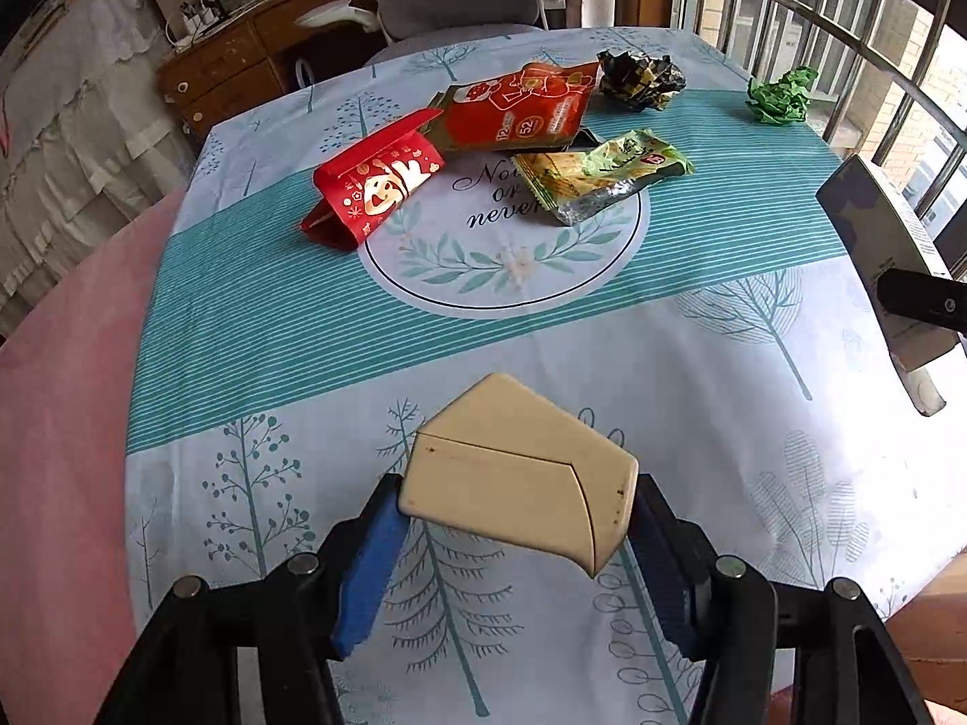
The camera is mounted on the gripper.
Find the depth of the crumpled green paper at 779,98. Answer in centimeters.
26.2 cm
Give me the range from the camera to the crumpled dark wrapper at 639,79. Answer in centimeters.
26.0 cm
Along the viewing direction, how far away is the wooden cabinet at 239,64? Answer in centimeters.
77.4 cm
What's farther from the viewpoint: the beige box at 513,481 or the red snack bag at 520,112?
the red snack bag
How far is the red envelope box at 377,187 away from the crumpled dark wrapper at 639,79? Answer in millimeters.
218 mm
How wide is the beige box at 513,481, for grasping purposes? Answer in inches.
1.5 in
